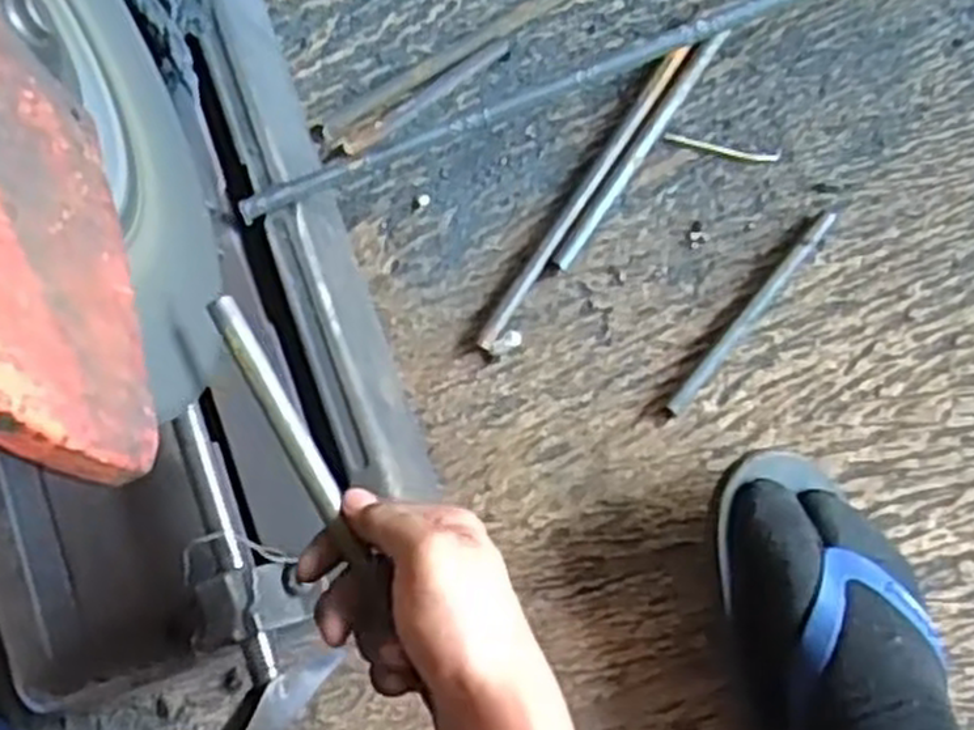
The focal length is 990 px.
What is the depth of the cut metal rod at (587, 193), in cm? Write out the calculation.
Edges: (679, 48), (480, 348)
Real size ≈ 22.5 cm
Size in pixels = √((679 − 480)² + (348 − 48)²) = 360 px
Distance from the camera = focal length × real size / size in pixels = 990 × 22.5 / 360 = 61.9 cm
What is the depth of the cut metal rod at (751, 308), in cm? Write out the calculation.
Edges: (834, 209), (668, 415)
Real size ≈ 15.8 cm
Size in pixels = √((834 − 668)² + (415 − 209)²) = 265 px
Distance from the camera = focal length × real size / size in pixels = 990 × 15.8 / 265 = 59.0 cm
